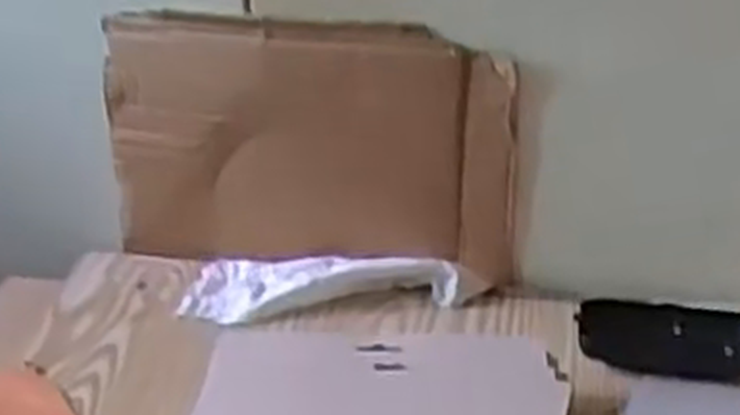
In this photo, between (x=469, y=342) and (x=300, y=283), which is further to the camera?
(x=300, y=283)

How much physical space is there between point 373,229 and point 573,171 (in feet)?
0.477

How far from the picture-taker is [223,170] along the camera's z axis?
2.855 feet

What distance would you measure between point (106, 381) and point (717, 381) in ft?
1.241

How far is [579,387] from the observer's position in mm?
745

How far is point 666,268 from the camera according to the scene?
847mm

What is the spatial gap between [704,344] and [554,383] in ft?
0.413

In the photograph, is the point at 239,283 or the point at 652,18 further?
the point at 239,283

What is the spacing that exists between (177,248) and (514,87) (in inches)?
10.90

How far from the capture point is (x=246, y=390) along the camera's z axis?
69.4 cm

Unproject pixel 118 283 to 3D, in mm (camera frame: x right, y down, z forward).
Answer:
(-179, 54, 885)

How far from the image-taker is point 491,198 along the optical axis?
85.2 cm

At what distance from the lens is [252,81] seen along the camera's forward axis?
32.87 inches

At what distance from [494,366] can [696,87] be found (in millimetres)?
236

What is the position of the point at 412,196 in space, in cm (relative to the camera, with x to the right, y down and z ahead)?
(2.9, -0.7, 86.2)

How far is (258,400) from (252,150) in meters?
0.226

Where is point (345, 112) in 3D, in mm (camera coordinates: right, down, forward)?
(-17, -64, 838)

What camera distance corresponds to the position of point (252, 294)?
33.74 inches

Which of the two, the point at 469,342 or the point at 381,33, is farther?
the point at 381,33

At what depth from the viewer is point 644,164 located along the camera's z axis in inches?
32.51

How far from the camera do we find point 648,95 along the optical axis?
0.808m
